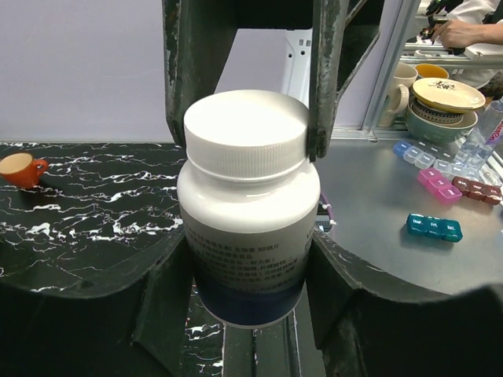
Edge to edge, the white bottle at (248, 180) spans 4.5 centimeters.
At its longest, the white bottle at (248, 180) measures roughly 9.2 centimeters.
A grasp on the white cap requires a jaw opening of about 3.5 centimeters.
